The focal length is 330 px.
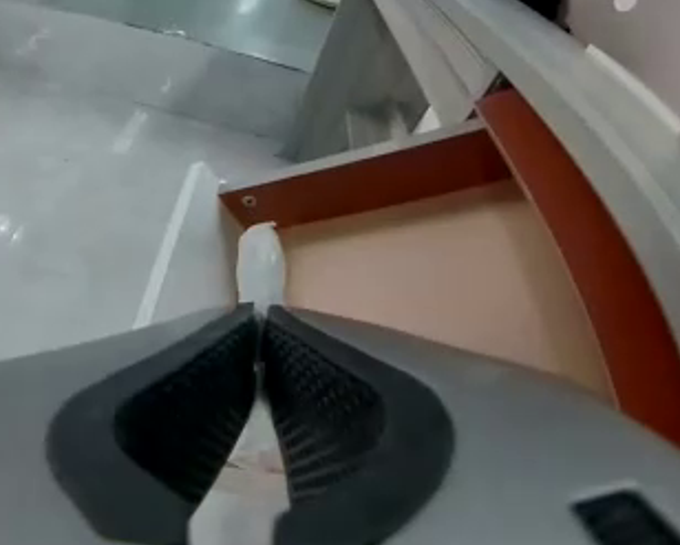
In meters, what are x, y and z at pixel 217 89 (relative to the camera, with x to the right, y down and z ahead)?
(-0.372, -0.555, 0.870)

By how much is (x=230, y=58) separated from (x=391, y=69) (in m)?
0.471

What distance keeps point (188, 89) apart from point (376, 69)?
59.6cm

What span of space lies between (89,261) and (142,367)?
77.1 cm

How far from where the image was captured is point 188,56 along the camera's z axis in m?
0.757

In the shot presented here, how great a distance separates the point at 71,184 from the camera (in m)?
0.678

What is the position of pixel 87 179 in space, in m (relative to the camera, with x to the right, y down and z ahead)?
(-0.669, -0.204, 0.705)

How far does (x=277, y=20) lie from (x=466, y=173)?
117.9 centimetres

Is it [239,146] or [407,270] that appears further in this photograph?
[239,146]

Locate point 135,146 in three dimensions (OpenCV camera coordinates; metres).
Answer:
(-0.603, -0.342, 0.815)

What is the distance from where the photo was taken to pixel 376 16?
63.6 centimetres

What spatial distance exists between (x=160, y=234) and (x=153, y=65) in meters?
0.548

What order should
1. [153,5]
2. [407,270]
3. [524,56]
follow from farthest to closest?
[153,5], [407,270], [524,56]

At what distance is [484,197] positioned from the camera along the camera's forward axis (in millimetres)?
233

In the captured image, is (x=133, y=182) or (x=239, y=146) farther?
(x=239, y=146)

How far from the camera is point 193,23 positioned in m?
0.764

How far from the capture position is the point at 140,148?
0.817 meters

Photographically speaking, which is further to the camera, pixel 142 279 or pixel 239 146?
pixel 239 146

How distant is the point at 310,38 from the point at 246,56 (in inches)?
14.08

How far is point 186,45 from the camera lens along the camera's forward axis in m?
0.726

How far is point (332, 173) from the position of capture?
22.7 cm

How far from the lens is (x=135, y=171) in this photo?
0.785 meters

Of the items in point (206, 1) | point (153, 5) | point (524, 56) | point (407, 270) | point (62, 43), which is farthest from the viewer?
point (206, 1)
